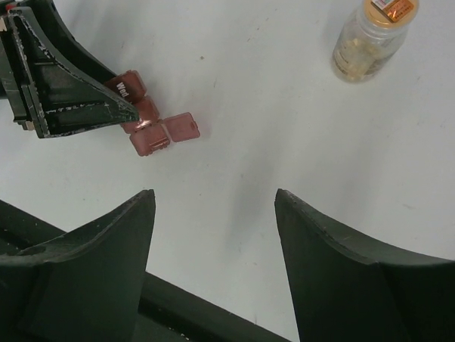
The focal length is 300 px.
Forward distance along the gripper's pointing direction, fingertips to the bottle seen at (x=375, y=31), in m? The bottle seen at (x=375, y=31) is 0.137 m ahead.
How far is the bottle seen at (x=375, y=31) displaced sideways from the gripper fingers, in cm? About 12.3 cm right.
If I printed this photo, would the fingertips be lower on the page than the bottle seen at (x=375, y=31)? Yes.
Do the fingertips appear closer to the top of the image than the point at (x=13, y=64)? No.
